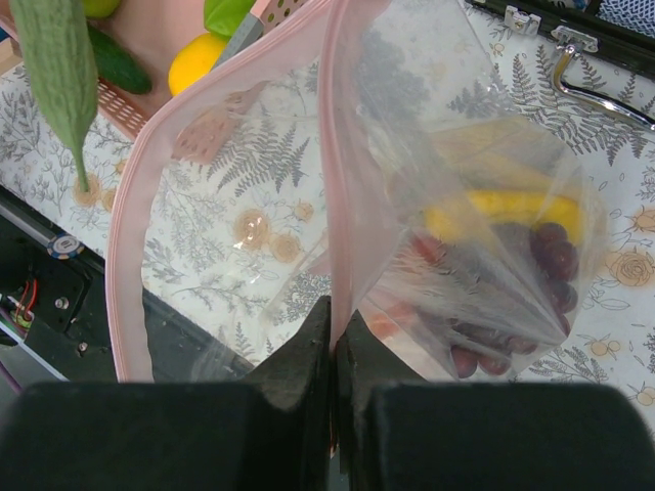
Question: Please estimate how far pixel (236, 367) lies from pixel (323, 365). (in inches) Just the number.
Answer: 14.8

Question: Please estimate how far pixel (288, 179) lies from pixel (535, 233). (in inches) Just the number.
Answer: 8.9

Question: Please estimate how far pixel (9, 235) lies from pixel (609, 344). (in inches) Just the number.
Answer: 24.8

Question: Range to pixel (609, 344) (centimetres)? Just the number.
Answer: 33.7

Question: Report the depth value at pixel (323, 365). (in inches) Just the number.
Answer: 3.4

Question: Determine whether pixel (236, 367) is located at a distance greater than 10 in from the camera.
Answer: Yes.

